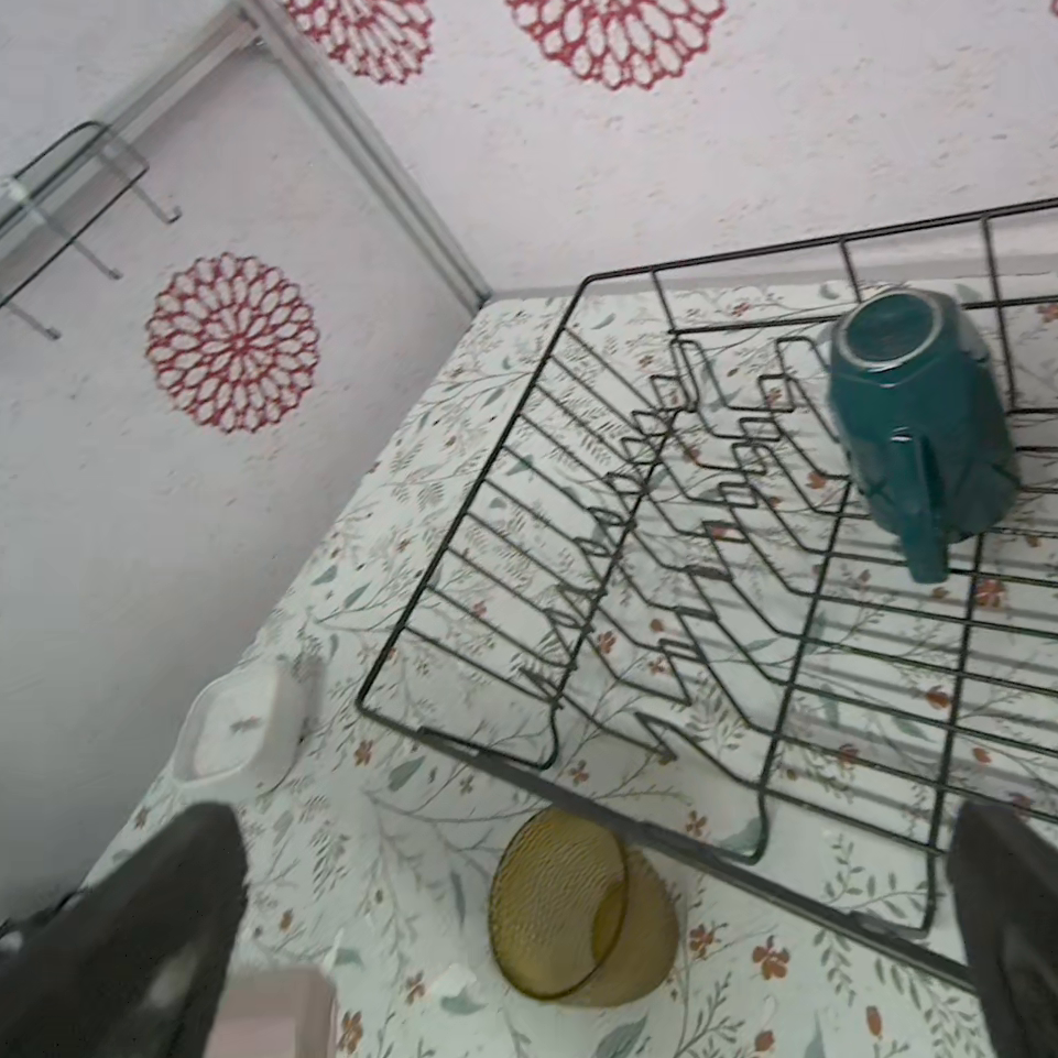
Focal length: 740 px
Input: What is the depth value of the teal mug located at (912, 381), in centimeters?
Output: 34.1 centimeters.
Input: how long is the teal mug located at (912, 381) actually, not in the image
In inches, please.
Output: 4.8 inches.
